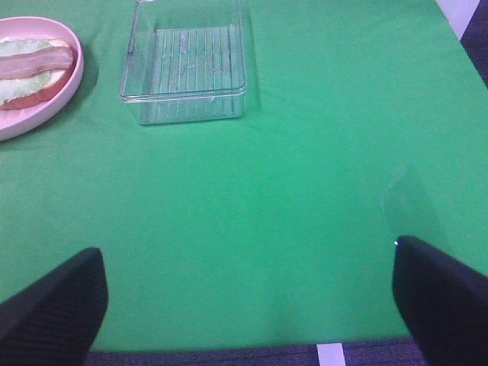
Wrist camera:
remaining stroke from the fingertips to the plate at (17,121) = 11.8 inches
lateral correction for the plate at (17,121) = Left
